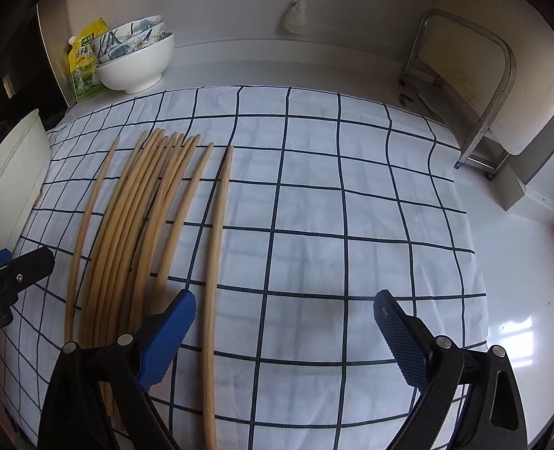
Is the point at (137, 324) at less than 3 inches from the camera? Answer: No
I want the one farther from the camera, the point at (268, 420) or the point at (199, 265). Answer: The point at (199, 265), by depth.
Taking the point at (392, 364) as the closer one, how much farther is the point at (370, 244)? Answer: Approximately 1.5 inches.
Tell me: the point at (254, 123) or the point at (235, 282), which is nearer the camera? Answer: The point at (235, 282), by the look of it.
